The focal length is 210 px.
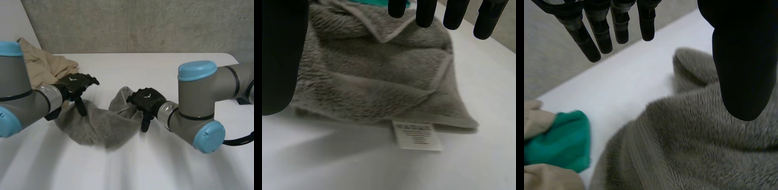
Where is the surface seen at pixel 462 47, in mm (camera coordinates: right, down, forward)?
(163, -106, 457)

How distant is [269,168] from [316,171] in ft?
0.124

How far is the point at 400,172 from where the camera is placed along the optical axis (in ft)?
0.676

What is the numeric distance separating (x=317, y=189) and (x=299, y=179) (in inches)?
0.70

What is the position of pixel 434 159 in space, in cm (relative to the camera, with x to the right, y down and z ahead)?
(5.0, 7.2, 22.8)

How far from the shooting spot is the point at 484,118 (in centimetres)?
30.4

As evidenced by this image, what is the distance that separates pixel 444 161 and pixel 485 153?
6.3cm

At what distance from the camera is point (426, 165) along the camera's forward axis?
0.220m

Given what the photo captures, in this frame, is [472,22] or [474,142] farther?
[472,22]

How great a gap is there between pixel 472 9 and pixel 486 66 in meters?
0.324

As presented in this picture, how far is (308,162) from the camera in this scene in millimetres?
186

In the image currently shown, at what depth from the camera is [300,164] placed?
183 mm

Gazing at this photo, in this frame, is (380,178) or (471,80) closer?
(380,178)

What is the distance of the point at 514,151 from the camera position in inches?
10.59

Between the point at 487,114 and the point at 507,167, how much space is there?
86 mm

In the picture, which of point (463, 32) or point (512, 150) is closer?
point (512, 150)

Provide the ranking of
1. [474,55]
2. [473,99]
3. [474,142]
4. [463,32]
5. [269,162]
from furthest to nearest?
[463,32], [474,55], [473,99], [474,142], [269,162]

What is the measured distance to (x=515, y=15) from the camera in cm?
56.4

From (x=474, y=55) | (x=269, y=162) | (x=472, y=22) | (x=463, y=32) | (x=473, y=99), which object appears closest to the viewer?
(x=269, y=162)

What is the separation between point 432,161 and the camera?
0.225 meters

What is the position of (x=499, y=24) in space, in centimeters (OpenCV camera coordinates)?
(32.4, -20.8, 59.8)

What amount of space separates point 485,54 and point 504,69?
0.175ft

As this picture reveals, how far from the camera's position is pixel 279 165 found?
0.177 metres
